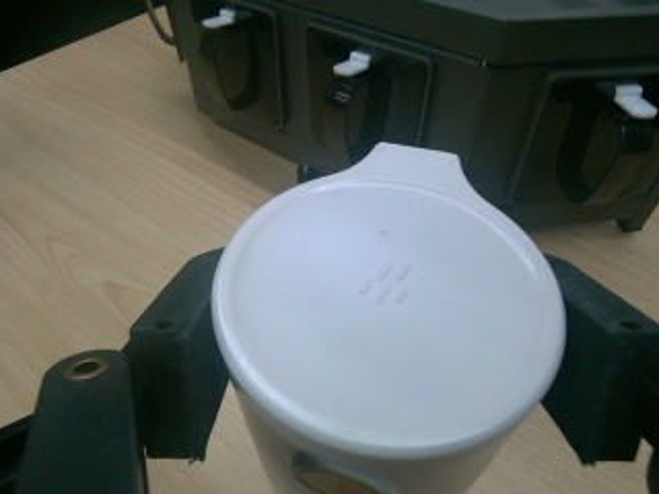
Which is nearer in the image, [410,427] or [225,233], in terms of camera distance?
[410,427]

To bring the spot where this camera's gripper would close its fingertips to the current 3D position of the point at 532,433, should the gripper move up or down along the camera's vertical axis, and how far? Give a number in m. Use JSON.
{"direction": "down", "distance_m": 0.099}

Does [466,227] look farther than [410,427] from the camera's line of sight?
Yes

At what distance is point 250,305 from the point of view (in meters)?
0.076

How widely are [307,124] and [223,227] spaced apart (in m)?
0.113

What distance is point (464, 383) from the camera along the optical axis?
0.068 meters

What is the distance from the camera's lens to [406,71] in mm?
239

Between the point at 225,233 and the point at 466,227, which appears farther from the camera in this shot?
the point at 225,233

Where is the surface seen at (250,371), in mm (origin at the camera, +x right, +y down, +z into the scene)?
(-12, 19, 68)

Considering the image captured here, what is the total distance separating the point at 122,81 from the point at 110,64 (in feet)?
0.184

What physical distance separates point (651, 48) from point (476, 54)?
0.085m

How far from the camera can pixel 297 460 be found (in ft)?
0.228

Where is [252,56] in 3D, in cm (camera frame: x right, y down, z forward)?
(-5.4, -13.2, 31.1)

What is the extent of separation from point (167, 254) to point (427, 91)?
0.231 m

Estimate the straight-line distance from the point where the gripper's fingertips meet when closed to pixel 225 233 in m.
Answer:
0.271

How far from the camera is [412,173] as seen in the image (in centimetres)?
11.0

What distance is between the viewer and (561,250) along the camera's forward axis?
13.51 inches

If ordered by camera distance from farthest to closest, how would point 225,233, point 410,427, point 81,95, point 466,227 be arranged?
point 81,95 > point 225,233 > point 466,227 > point 410,427

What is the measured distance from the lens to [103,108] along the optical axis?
50.9 centimetres

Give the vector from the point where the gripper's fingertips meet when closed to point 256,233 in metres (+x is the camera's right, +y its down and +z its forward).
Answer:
(-0.024, -0.009, -0.024)

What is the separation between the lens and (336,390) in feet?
0.219

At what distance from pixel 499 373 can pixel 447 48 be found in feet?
0.639

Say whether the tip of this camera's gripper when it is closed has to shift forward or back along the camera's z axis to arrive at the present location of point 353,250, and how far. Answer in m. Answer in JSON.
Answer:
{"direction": "back", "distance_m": 0.027}

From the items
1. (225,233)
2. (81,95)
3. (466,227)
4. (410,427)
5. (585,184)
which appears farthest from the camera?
(81,95)

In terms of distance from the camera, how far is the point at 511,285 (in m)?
0.080

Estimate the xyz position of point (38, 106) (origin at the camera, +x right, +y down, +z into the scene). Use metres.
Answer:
(-0.336, -0.163, 0.516)

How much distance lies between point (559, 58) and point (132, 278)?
12.15 inches
